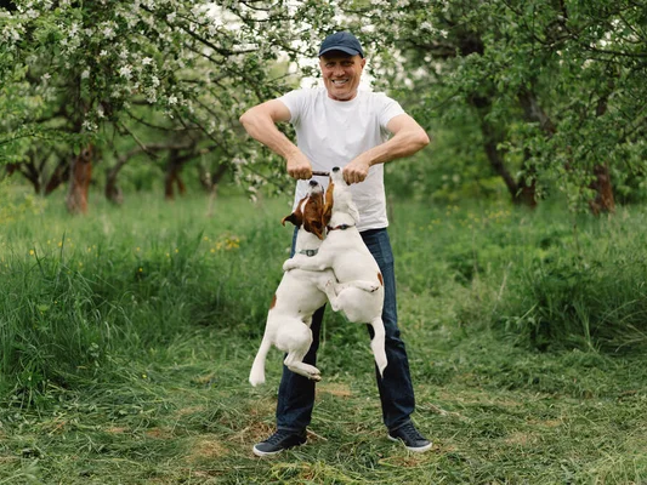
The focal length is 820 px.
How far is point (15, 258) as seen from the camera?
6.19 metres

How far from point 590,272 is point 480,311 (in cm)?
101

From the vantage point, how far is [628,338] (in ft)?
20.6

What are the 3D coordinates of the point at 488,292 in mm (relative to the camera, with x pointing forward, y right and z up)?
(7486, 1510, -461)

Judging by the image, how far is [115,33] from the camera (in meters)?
5.78

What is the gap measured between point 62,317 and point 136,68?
1.82 meters

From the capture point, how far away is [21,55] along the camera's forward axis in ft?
17.7

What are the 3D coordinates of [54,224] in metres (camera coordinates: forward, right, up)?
(9.28, -3.04, 0.20)

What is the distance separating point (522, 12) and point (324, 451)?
3649 mm

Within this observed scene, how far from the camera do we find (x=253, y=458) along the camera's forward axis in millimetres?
4297

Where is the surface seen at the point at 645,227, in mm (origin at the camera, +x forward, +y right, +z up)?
(7779, 3063, 145)

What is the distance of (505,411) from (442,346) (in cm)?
167

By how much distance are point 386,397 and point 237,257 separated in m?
4.23

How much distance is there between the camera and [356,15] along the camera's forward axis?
619 cm

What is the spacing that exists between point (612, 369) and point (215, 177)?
775 inches

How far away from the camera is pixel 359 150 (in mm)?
4088

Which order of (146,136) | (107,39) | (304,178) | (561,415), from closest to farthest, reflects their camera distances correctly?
(304,178) < (561,415) < (107,39) < (146,136)

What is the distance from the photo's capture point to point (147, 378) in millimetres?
5617

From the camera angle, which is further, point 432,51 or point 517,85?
point 432,51

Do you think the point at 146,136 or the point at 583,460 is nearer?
the point at 583,460

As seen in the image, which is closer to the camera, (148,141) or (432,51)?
(432,51)

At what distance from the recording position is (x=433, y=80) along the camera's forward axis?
43.7 feet

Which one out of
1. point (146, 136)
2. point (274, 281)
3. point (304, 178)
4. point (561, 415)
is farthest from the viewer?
point (146, 136)
